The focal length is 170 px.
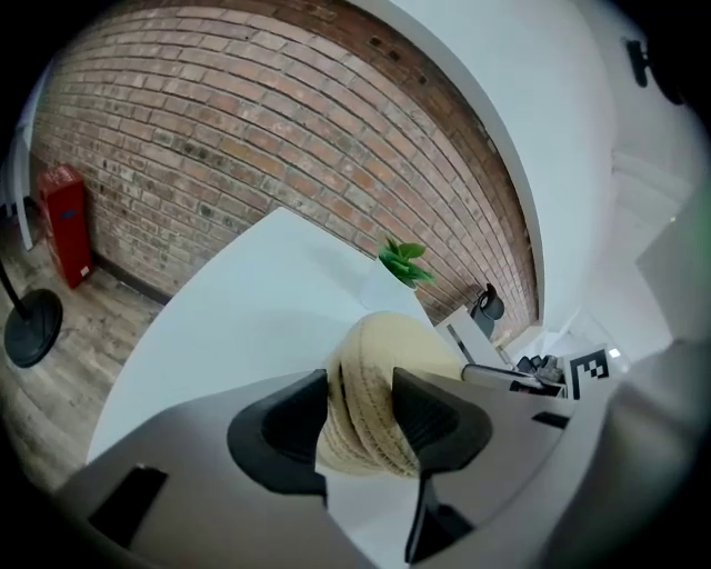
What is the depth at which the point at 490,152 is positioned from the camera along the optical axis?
1.524 feet

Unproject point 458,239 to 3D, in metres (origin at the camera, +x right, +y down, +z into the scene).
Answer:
(0.468, -0.222, 0.701)

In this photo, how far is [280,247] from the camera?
0.33 m

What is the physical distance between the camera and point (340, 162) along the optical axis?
45.6 centimetres

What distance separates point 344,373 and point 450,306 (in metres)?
1.09

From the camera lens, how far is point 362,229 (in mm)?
606

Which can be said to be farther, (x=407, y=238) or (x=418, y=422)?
(x=407, y=238)

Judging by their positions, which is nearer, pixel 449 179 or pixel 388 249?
pixel 388 249

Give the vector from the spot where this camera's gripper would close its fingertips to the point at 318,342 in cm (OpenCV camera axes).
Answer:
(-6.3, 2.4, 11.4)

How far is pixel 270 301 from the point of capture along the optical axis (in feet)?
0.72

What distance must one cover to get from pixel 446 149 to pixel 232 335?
0.77 meters

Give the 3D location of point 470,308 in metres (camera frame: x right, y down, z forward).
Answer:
(0.805, 0.153, 1.067)

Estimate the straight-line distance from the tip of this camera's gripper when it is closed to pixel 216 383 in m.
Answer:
0.14

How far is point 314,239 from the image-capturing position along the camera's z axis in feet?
1.54

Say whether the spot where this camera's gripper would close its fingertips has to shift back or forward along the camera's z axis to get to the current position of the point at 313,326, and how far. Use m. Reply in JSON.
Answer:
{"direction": "forward", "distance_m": 0.130}

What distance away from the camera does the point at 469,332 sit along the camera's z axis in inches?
26.66

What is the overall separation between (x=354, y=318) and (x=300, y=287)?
4.57 inches

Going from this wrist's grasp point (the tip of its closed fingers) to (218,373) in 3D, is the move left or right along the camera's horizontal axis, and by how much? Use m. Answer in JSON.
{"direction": "left", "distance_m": 0.137}

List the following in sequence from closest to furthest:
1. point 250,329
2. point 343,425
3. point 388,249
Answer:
point 343,425 → point 250,329 → point 388,249

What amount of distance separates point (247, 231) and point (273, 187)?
27.1 cm

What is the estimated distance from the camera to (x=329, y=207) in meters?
0.54

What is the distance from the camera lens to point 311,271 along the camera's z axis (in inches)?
13.34

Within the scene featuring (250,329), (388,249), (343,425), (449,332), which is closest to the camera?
(343,425)

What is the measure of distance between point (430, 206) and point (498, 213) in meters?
0.41

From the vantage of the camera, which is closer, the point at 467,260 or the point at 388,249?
the point at 388,249

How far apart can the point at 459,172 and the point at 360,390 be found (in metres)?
0.76

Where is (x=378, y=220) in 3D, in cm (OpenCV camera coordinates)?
(7.6, -24.6, 59.4)
